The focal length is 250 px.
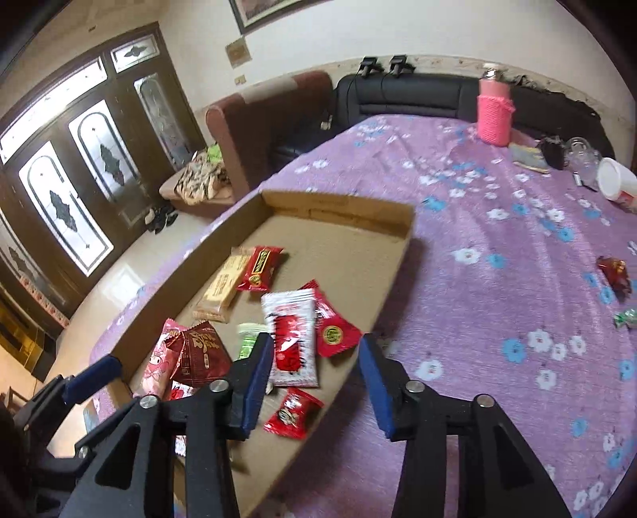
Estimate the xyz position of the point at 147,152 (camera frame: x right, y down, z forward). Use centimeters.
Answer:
(-201.9, -146.8, 215.3)

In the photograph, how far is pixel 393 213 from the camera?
230 mm

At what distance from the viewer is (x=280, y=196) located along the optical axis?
30.2 centimetres

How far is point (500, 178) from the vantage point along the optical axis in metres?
0.28

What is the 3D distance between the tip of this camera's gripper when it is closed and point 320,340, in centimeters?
4.4

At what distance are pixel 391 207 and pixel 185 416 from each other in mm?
232

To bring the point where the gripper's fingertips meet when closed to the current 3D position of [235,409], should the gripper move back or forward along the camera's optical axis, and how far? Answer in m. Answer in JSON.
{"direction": "back", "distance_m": 0.061}

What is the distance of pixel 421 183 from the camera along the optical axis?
0.30 meters

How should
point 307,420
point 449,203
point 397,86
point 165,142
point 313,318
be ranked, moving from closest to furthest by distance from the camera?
point 307,420 → point 313,318 → point 449,203 → point 397,86 → point 165,142

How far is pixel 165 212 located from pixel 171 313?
2.82m

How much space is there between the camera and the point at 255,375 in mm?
85

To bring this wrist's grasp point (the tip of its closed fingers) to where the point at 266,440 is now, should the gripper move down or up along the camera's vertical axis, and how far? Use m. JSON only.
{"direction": "down", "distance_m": 0.080}

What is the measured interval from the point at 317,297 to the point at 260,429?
0.11m

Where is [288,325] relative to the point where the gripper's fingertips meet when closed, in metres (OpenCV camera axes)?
(-0.021, 0.002, 0.054)

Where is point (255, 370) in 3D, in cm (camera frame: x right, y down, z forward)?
(-2.3, 3.7, 8.7)

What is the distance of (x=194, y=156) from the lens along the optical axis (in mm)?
2375

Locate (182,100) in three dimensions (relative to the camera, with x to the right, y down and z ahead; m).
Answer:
(-1.711, -2.258, 2.219)

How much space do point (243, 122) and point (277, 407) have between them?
4.443ft

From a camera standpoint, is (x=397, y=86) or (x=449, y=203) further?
(x=397, y=86)

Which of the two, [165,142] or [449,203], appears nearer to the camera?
[449,203]

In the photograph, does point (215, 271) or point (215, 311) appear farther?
point (215, 271)

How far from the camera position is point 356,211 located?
0.837 feet

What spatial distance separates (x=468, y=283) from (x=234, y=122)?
1306 mm

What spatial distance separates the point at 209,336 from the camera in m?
0.19

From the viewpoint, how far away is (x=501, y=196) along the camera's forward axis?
0.25 meters

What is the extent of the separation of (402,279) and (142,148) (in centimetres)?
321.6

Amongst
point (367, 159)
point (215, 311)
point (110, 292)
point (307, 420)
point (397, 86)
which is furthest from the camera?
point (110, 292)
